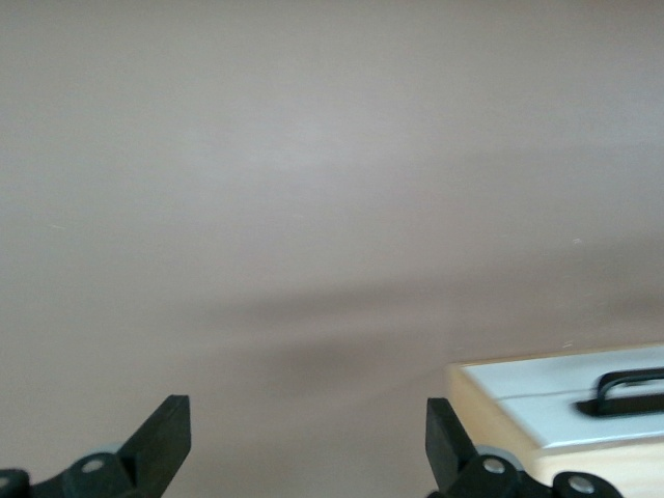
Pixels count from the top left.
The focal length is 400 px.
how far should the hand go to the side and up or down to be in front of the handle
[centimetres]
Answer:
28.8 to the right, 9.6 down
How far must the jaws travel forward to reach the level of the handle? [centimetres] Number only.
Answer:
19.8
